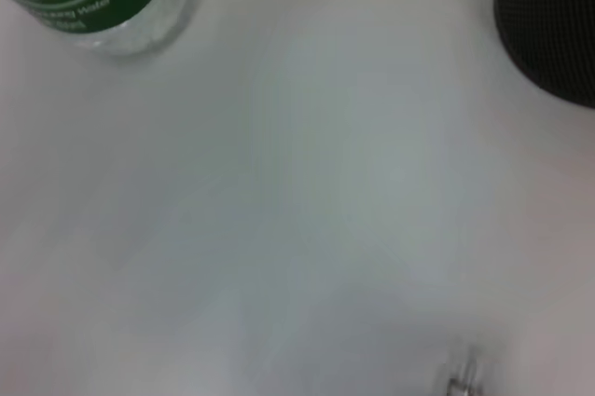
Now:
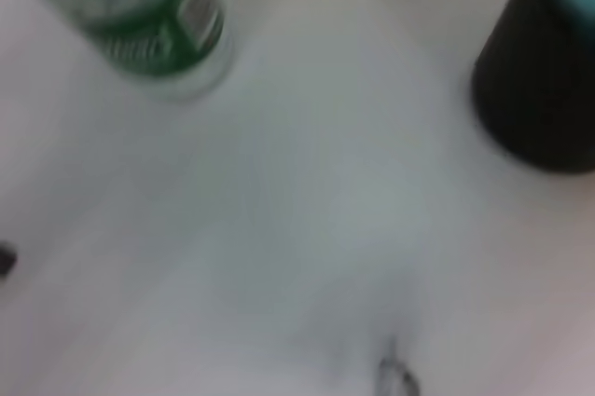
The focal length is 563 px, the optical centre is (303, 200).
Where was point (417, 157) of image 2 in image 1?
[441, 91]
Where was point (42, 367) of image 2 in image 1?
[2, 386]
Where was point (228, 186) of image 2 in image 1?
[207, 150]
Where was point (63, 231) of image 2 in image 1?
[13, 221]
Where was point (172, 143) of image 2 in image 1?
[134, 101]
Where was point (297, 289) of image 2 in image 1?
[301, 271]
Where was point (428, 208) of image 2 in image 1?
[460, 155]
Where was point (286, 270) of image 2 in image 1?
[286, 249]
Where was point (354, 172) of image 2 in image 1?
[362, 119]
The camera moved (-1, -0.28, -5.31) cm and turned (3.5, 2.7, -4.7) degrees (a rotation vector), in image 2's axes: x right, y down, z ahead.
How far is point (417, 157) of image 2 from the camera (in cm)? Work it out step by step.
Match in image 1: (441, 91)
Lens distortion: small
Without the rotation = (441, 91) rotated by (-3.5, -2.7, 4.7) degrees = (419, 138)
Shift in y = 138 - 157 = -19 px
Pixels from centre = 138 - 200 = -62 px
Depth = (focal length * move down - pixels from centre * move ahead) / shift = (563 * (-0.28) - (-62) * (-5.31)) / (-19) = (-157.64 - 329.22) / (-19) = -486.86 / (-19) = 25.6 cm
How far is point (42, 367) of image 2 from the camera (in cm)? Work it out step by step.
Match in image 1: (2, 386)
Lens distortion: small
Without the rotation = (2, 386) rotated by (-3.5, -2.7, 4.7) degrees = (-57, 403)
Shift in x = -57 - 42 = -99 px
Pixels from centre = -57 - 303 = -360 px
Depth = (focal length * move right - pixels from centre * move ahead) / shift = (563 * (-1) - (-360) * (-5.31)) / (-99) = (-563 - 1911.6) / (-99) = -2474.6 / (-99) = 25.0 cm
